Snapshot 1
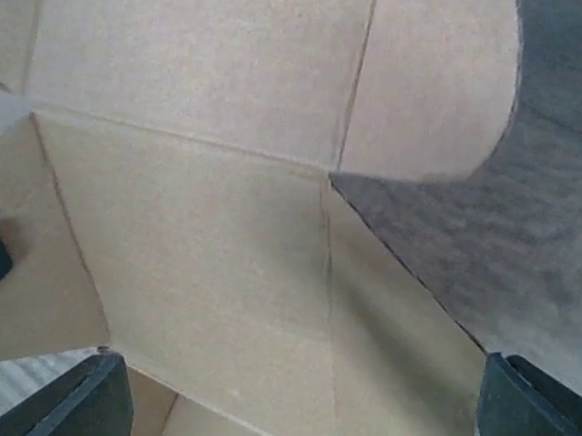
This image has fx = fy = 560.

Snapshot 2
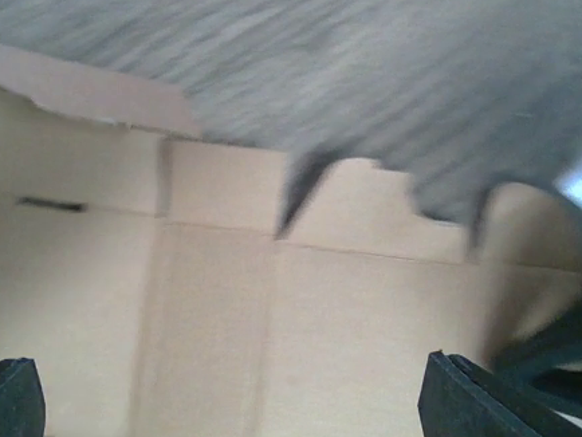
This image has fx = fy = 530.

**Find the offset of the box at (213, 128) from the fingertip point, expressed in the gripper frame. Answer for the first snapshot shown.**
Shift 2.1 cm left, 2.9 cm up and 5.0 cm forward.

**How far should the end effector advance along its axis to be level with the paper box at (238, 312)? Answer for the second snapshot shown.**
13.6 cm or so.

